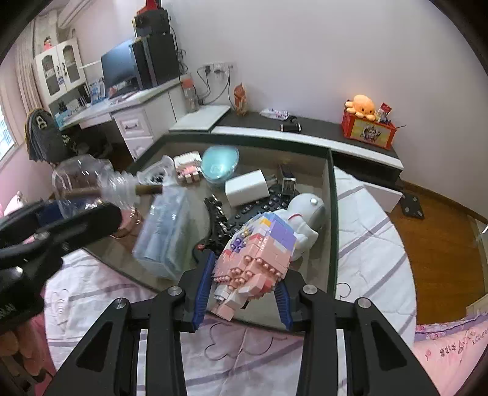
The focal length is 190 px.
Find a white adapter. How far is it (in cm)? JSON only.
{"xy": [247, 184], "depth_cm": 21.8}
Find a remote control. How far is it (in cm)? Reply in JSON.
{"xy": [244, 213], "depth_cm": 21.8}
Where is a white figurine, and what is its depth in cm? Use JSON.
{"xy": [304, 213], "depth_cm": 17.1}
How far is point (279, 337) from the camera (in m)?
0.143
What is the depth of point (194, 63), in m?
1.025
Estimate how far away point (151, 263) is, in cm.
15.3
